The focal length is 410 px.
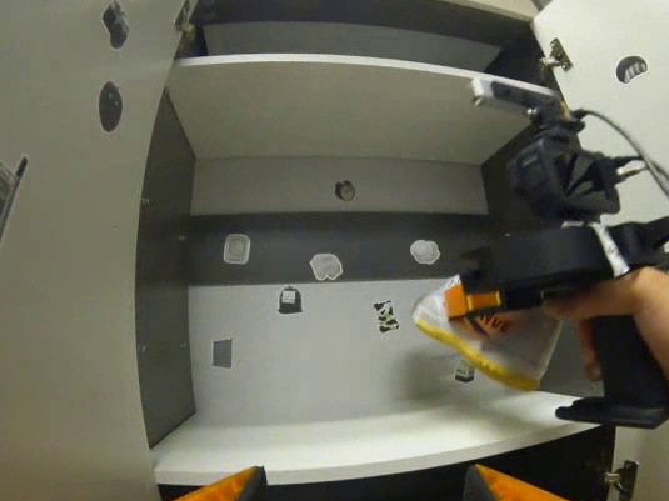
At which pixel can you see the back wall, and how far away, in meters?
(320, 341), 0.554 meters

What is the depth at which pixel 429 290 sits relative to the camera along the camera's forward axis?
580 mm

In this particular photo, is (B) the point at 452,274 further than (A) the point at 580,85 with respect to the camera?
Yes

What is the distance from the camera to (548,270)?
0.611 feet

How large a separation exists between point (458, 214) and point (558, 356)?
0.298 metres

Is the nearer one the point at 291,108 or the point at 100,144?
the point at 100,144

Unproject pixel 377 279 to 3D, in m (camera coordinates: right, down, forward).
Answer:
(0.062, 0.047, 0.579)

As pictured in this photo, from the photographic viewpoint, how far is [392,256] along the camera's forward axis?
58.9 cm

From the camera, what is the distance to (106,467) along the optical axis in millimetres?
182

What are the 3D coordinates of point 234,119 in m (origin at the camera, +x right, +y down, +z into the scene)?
(-0.138, -0.205, 0.509)

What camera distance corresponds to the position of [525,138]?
0.535m

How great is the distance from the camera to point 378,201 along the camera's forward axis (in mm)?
611

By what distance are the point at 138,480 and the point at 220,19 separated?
61.7cm

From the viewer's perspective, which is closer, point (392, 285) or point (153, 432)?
point (153, 432)

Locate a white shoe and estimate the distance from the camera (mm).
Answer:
[502,341], 281 mm

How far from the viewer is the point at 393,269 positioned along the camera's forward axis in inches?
22.99

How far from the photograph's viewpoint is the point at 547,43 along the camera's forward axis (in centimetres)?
43.0

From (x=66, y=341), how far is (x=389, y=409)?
1.451 ft

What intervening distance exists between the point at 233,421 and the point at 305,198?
1.250 ft
